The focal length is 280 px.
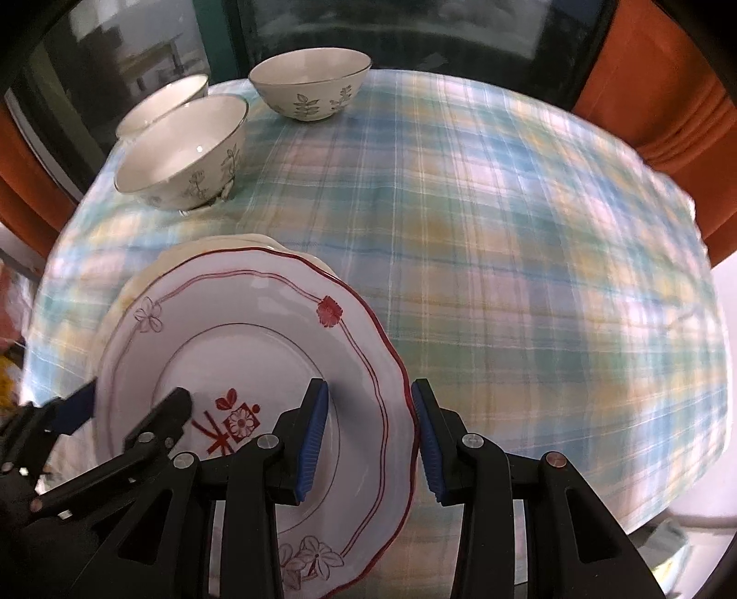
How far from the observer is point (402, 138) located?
24.8 centimetres

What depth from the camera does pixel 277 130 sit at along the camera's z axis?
250 mm

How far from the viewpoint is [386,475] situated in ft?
0.304

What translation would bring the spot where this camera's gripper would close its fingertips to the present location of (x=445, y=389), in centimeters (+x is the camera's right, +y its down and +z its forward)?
(4.9, 1.0, 4.1)

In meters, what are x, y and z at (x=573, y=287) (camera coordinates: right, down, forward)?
(0.181, -0.024, 0.199)

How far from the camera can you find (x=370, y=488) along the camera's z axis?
94mm

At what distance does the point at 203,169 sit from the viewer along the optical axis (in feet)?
0.497

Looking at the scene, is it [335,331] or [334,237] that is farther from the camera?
[334,237]

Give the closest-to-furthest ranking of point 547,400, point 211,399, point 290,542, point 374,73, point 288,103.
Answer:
point 290,542
point 211,399
point 547,400
point 288,103
point 374,73

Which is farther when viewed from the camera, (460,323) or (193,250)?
(460,323)

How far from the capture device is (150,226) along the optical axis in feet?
0.668

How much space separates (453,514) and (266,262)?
0.604 ft

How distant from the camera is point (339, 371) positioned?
116 millimetres

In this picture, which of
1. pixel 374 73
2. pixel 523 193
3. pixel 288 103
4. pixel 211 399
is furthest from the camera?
pixel 374 73

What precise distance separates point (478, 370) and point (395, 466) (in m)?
0.106

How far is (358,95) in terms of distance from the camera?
0.278 meters

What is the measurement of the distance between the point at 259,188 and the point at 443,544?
0.308 m

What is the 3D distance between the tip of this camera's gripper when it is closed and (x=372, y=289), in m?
0.082

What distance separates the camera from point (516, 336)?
7.21 inches

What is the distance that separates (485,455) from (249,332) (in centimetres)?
11.6

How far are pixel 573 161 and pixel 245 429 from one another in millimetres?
454

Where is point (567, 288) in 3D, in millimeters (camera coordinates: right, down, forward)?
(173, -24, 199)

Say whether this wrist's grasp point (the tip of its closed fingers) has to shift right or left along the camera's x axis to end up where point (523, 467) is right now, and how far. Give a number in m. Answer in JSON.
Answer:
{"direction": "right", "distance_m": 0.044}

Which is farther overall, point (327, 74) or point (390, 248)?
point (327, 74)

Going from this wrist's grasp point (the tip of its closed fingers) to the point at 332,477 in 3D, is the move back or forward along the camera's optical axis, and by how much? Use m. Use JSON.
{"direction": "back", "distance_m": 0.021}

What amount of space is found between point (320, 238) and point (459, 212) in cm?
11.7

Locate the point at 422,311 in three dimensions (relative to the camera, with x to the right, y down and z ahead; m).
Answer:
(0.038, -0.003, 0.187)
